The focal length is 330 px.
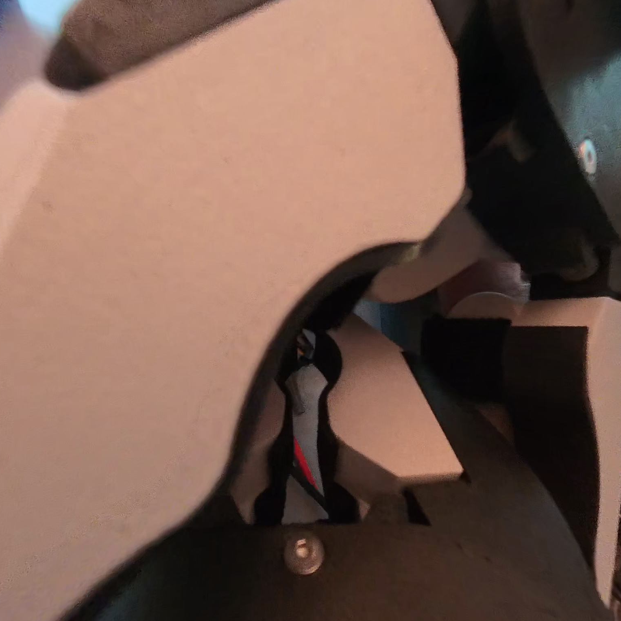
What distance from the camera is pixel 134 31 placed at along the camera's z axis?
1.02 inches

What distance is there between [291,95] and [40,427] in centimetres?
3.4

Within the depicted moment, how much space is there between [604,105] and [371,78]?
5.7 centimetres

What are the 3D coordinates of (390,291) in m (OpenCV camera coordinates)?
(0.020, -0.004, 0.081)

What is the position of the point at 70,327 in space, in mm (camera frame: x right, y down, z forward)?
(-18, 1, 25)

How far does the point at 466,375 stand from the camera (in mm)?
89

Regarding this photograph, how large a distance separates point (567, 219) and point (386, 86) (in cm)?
4.9

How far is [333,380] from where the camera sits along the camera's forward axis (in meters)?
0.099

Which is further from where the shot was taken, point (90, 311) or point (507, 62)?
point (507, 62)

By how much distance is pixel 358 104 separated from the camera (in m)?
0.034

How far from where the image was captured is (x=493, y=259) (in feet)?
0.264

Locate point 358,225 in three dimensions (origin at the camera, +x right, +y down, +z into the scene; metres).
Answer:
(0.005, -0.008, 0.033)

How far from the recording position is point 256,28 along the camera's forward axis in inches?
1.15

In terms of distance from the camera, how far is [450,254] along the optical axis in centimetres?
7.7

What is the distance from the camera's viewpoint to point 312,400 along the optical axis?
215 mm

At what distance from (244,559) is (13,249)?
48 mm

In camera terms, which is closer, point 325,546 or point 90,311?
point 90,311

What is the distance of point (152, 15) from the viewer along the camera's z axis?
26 mm

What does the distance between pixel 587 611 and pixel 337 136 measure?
0.071 m
